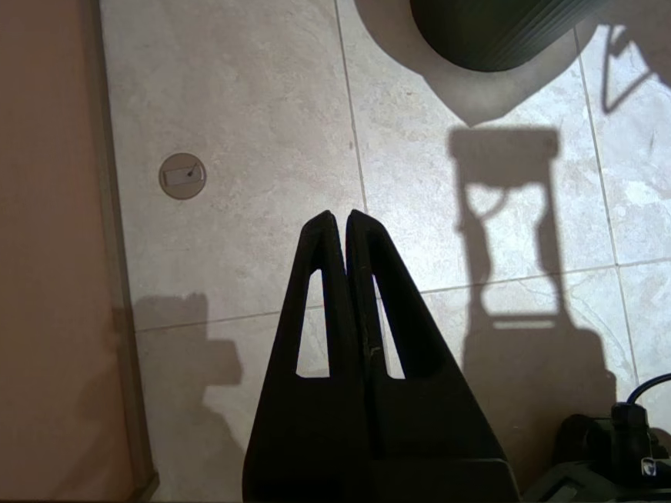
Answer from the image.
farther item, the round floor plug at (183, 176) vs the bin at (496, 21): the round floor plug
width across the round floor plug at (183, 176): 58 mm
